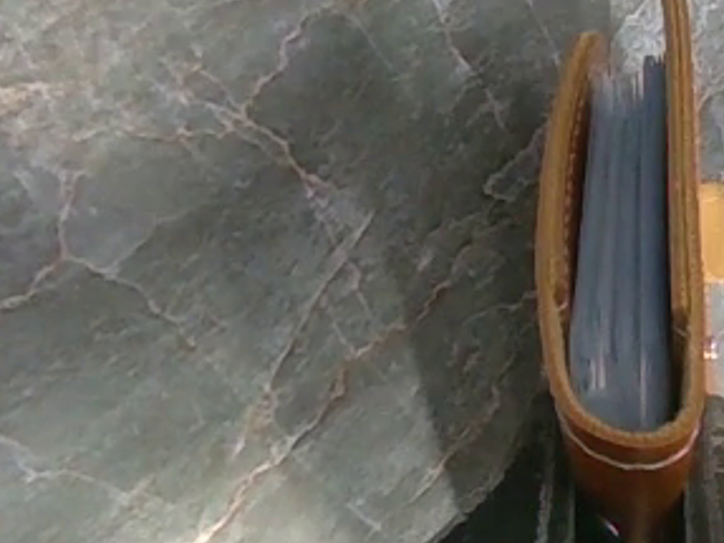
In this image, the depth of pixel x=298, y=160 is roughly 5.6 inches.
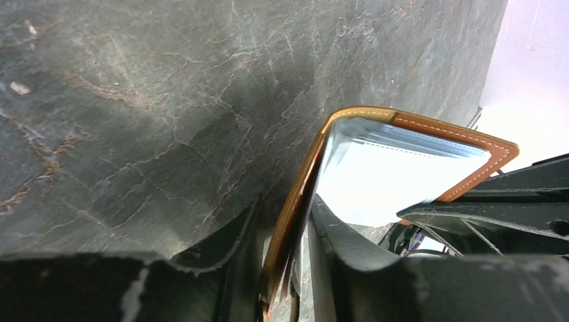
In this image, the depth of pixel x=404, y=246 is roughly 17.2 inches.
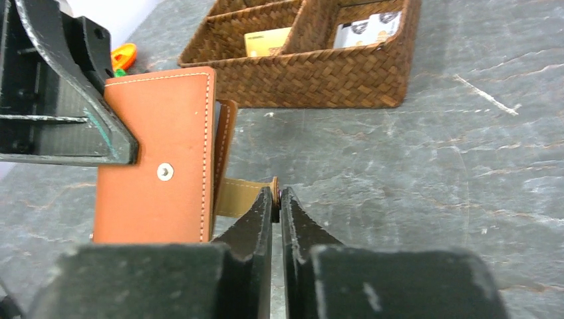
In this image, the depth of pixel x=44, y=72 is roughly 6.6 inches.
